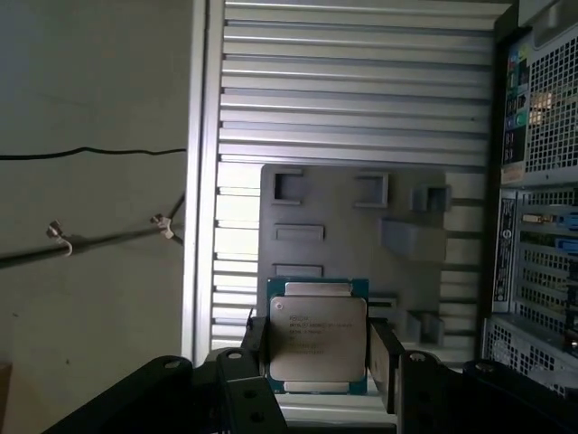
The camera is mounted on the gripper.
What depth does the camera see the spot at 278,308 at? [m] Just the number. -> 0.157
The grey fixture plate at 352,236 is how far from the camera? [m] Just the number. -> 0.420
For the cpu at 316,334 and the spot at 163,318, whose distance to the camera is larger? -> spot at 163,318
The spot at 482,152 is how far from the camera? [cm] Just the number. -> 41.9
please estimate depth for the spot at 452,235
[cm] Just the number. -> 42.5
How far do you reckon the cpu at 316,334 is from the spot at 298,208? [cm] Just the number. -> 27.1
